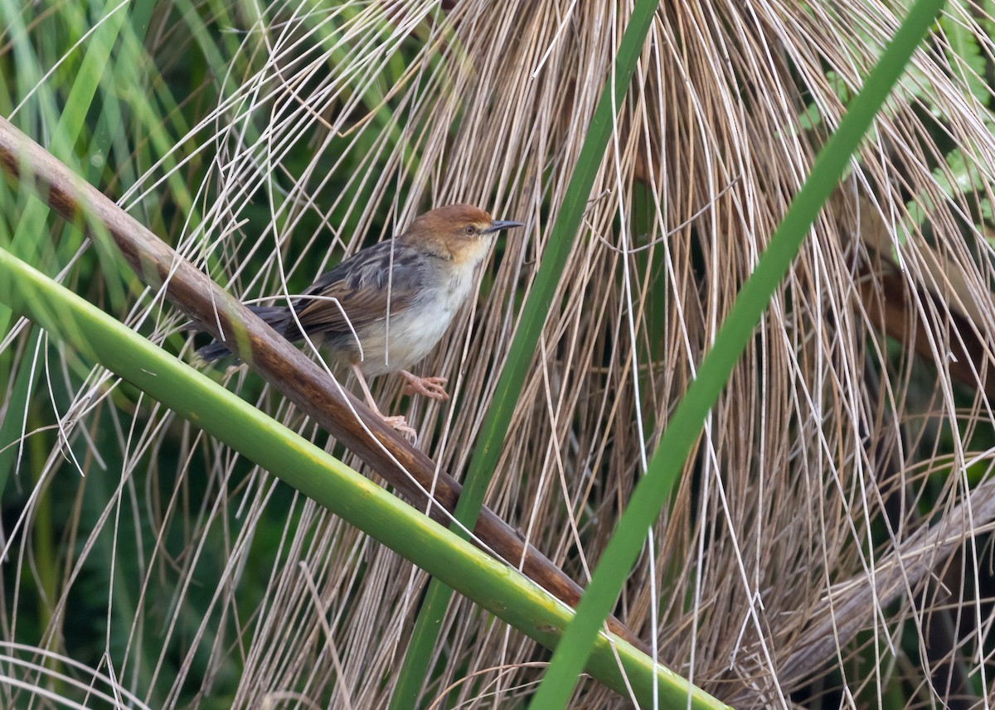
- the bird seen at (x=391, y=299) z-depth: 20 inches
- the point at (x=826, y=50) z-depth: 17 inches
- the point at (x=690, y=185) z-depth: 17 inches
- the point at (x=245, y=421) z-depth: 13 inches
